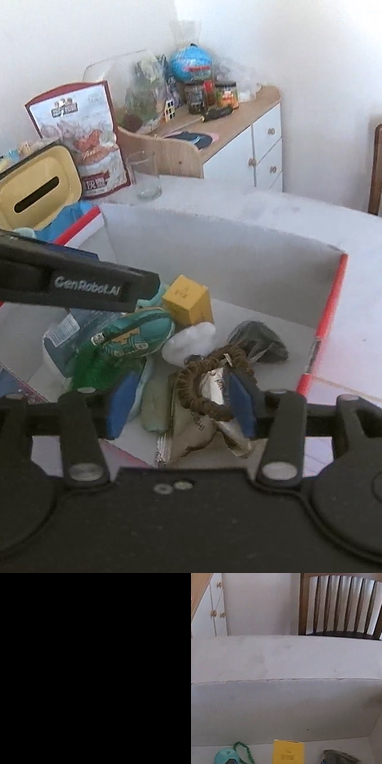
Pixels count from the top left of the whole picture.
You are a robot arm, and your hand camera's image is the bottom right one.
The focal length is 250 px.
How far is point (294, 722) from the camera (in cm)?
30.1
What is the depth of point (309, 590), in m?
0.97
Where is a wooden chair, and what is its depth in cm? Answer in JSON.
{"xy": [345, 600], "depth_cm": 103.6}
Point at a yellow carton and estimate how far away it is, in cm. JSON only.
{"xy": [287, 757], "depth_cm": 23.7}
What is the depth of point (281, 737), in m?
0.32
